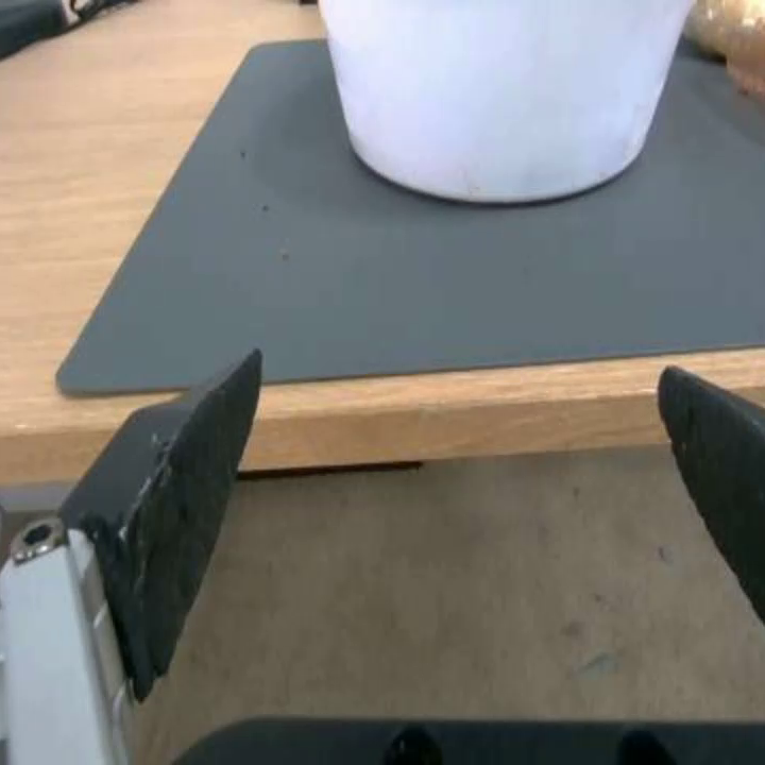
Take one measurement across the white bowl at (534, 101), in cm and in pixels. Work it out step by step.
True span: about 16.8 cm
Edge pixels: (341, 101), (657, 101)
Span in pixels = 657 - 341 = 316 px
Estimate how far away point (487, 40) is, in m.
0.222
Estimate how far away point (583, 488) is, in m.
1.112
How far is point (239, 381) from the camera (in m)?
0.117
